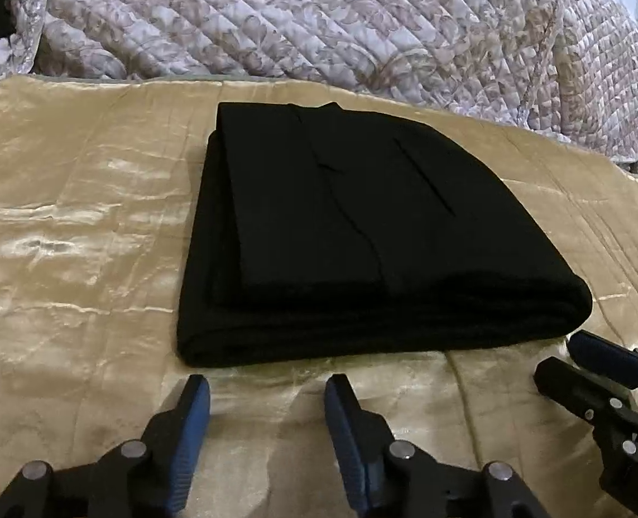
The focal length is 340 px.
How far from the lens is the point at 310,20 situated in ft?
1.207

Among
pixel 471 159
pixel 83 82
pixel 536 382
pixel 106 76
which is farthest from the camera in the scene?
pixel 106 76

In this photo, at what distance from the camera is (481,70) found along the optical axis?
449mm

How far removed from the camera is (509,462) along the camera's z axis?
0.106 metres

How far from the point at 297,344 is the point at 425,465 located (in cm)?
6.9

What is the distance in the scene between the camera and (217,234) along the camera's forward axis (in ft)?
0.519

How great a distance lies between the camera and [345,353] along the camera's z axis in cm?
13.3

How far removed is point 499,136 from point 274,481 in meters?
0.461

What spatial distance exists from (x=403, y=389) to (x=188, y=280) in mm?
102

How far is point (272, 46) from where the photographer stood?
374 millimetres

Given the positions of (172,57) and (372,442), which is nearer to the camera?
(372,442)

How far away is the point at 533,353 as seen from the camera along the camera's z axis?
149 millimetres

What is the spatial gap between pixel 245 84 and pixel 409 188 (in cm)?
27.6

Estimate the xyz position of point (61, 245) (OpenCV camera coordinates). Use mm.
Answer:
(-140, -11, 151)

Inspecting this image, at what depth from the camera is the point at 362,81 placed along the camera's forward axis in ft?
1.384

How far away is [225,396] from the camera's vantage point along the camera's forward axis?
115 mm

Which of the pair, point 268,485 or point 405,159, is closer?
point 268,485

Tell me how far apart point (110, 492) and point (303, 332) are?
88mm

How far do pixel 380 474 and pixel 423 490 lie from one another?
0.013m

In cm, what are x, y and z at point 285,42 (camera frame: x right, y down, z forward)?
(-3.1, -27.8, 37.4)

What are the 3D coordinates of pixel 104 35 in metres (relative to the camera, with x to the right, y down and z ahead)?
(-0.250, -0.295, 0.301)

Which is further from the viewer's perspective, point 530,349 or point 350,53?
point 350,53

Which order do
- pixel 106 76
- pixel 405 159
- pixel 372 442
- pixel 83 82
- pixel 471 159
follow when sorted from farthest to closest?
pixel 106 76, pixel 83 82, pixel 471 159, pixel 405 159, pixel 372 442
